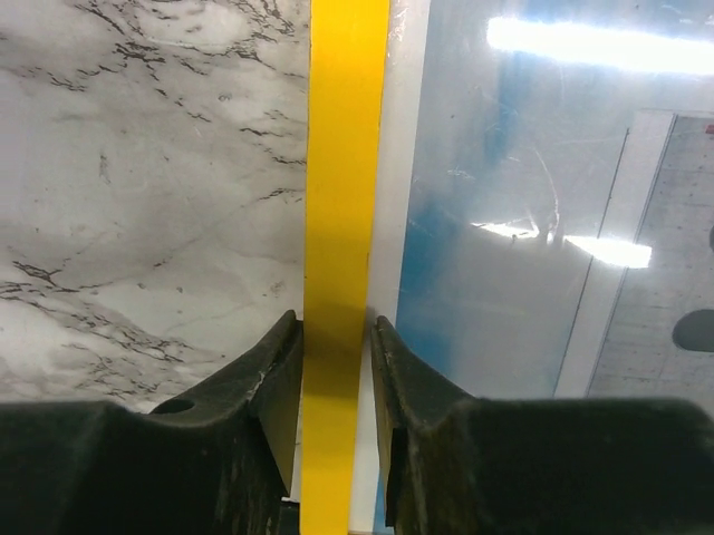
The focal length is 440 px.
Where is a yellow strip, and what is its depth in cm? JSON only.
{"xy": [348, 27], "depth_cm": 11.4}
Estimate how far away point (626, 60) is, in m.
0.127
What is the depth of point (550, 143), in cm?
13.6
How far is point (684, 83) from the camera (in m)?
0.128
